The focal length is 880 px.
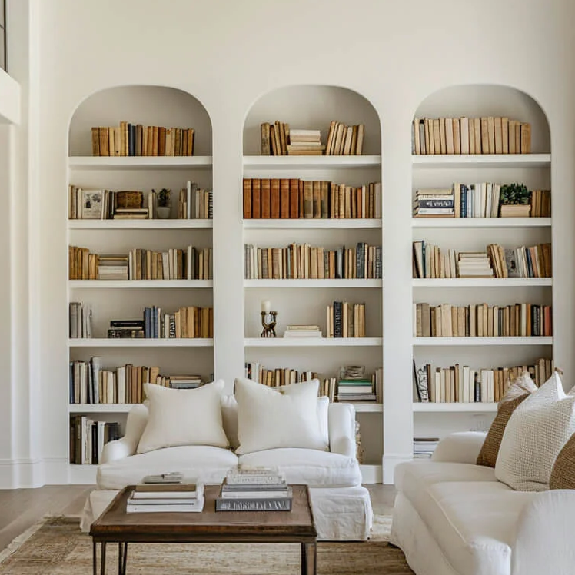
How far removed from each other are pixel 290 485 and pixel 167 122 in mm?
3594

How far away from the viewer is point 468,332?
249 inches

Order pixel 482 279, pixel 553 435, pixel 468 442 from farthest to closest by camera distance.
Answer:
pixel 482 279 → pixel 468 442 → pixel 553 435

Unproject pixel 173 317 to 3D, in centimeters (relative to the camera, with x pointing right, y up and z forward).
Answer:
(-83, -22, 637)

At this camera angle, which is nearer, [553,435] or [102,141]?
[553,435]

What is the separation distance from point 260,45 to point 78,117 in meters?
1.48

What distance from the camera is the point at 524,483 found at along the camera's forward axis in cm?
346

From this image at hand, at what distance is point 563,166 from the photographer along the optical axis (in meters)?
6.26

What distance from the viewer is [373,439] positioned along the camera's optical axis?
656cm

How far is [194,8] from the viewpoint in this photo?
6.38m

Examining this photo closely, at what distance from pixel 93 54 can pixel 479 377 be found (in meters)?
3.61

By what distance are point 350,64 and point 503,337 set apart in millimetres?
2251

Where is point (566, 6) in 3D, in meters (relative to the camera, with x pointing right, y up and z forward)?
(2.00, 2.01, 6.34)

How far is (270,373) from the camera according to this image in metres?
6.37

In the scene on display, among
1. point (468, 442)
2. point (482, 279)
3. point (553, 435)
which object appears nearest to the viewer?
point (553, 435)

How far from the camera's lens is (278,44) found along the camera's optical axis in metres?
6.34

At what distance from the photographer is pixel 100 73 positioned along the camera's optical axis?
6374 millimetres

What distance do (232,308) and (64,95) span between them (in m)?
1.94

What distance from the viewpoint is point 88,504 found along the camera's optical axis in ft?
14.7

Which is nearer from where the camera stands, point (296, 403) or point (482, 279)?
point (296, 403)

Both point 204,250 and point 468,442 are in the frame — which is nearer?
point 468,442

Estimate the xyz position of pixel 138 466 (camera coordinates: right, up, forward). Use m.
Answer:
(-0.77, -0.92, 4.50)

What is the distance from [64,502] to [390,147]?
3.29 metres
